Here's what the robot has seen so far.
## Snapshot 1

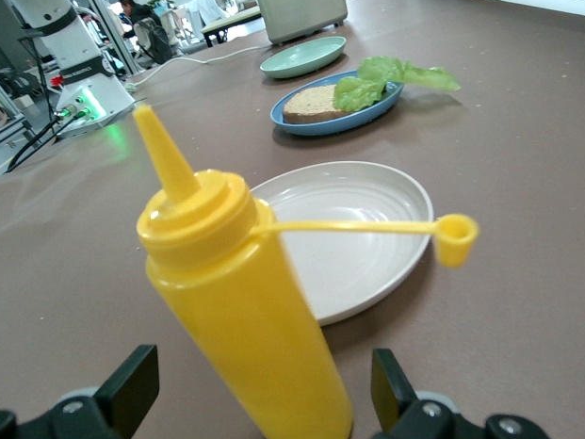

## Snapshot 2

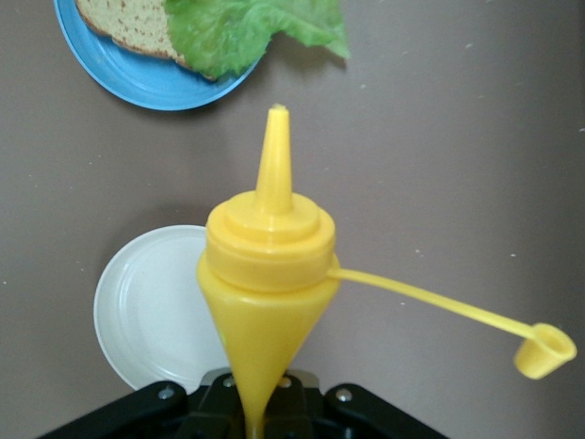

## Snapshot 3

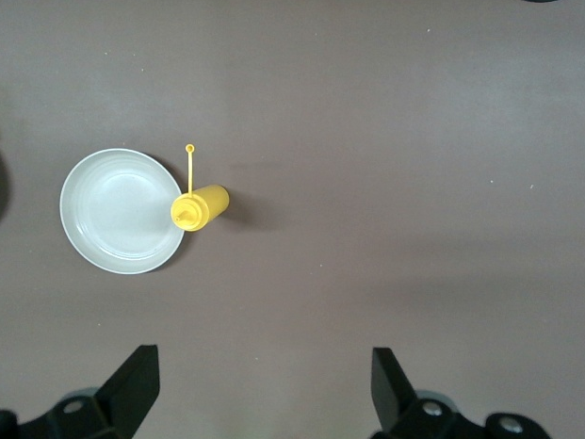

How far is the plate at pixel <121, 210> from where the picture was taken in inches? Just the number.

23.0

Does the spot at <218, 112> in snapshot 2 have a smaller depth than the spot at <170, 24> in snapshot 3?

Yes.

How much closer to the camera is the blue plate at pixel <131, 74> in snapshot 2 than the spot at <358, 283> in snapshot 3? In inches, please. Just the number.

10.8

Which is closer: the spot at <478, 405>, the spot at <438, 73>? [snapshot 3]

spot at <438, 73>

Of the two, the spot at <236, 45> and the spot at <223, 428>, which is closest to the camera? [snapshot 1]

spot at <223, 428>

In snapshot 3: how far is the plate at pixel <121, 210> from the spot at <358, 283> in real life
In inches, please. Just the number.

15.9

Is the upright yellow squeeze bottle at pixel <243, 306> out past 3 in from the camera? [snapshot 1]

Yes.

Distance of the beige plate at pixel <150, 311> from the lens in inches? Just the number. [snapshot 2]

15.1

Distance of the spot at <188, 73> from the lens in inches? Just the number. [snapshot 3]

21.7

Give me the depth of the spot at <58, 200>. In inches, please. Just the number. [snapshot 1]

23.8

